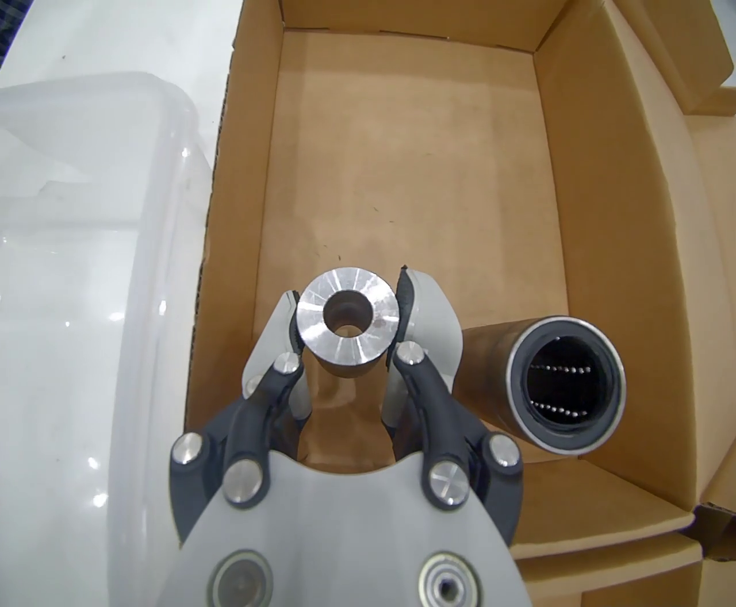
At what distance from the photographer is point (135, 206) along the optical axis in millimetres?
155

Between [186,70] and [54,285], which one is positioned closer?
[54,285]

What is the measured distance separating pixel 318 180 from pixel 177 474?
16.9 centimetres

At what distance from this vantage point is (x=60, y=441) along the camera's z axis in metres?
0.152

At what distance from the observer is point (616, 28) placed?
0.140m

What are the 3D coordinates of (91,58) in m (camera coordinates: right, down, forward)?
(-0.213, -0.189, 0.196)

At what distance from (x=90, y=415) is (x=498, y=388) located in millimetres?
223

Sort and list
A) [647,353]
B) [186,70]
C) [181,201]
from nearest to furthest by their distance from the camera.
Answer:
[181,201]
[647,353]
[186,70]

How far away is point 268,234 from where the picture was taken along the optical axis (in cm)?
17.5

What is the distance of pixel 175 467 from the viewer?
6.5 centimetres

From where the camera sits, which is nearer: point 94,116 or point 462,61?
point 94,116

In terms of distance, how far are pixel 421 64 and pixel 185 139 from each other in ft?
0.666

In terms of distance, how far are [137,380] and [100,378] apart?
0.136 m

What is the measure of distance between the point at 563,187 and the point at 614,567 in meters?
0.207

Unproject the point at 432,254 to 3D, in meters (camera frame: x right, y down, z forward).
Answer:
(0.048, -0.025, 0.178)

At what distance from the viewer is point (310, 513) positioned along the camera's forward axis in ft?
0.174

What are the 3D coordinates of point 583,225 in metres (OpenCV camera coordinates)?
(0.144, -0.043, 0.166)

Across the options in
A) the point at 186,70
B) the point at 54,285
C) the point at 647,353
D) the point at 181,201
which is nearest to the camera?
the point at 181,201

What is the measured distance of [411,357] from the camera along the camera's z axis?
0.284ft

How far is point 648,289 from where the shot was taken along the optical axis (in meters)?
0.128

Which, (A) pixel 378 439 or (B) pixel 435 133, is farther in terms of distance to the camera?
(B) pixel 435 133

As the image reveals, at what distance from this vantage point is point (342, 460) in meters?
0.155
